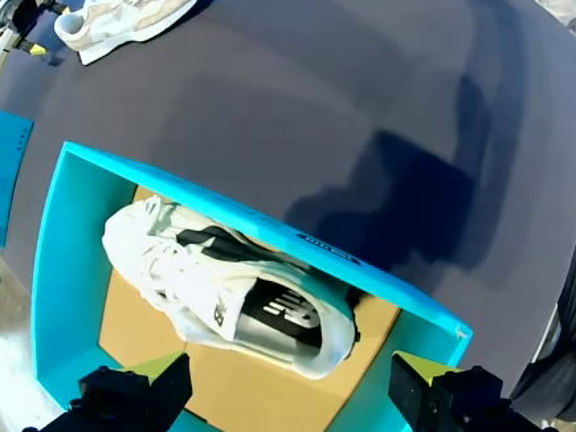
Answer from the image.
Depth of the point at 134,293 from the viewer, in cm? 32.3 cm.
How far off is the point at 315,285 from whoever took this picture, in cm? 23.4 cm.
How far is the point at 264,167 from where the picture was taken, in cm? 31.2 cm.
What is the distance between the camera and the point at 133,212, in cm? 25.0 cm.
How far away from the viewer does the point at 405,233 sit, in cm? 28.5 cm.
